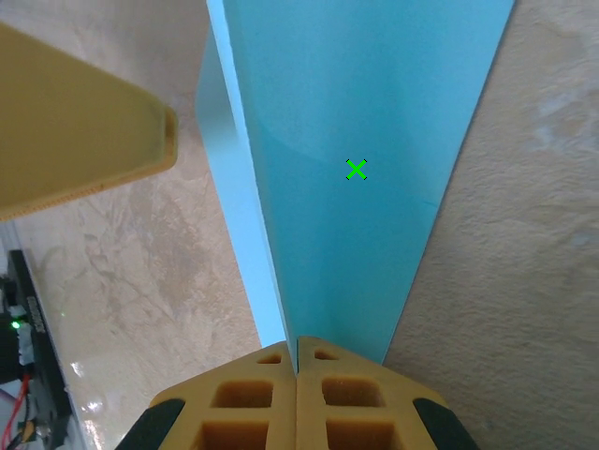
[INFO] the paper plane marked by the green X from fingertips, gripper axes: 0.5 inches to the right / 1.8 inches up / 0.5 inches forward
